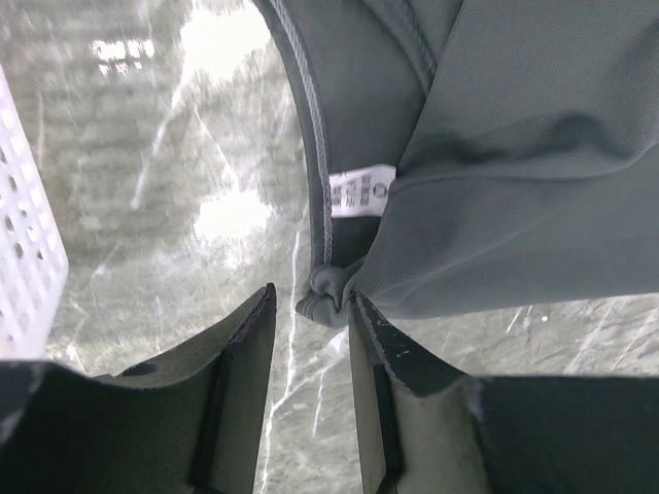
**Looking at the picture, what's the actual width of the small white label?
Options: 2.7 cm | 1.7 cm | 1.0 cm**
2.7 cm

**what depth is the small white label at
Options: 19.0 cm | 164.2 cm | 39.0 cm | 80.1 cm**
19.0 cm

